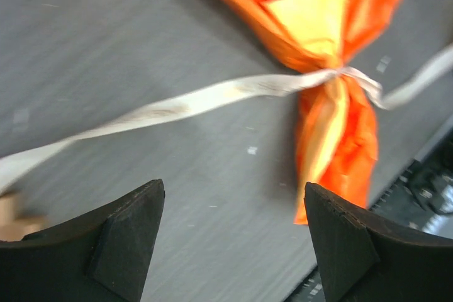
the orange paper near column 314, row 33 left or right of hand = right
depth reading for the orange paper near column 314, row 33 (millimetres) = 280
